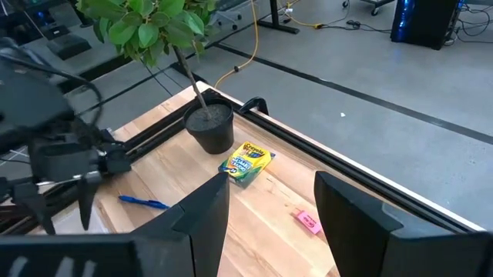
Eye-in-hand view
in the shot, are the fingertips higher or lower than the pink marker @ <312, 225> In the shot, the fingertips appear higher than the pink marker @ <312, 225>.
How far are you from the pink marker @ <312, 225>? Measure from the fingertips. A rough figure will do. The fingertips are 15 in from the pink marker @ <312, 225>.
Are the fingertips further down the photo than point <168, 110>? Yes.
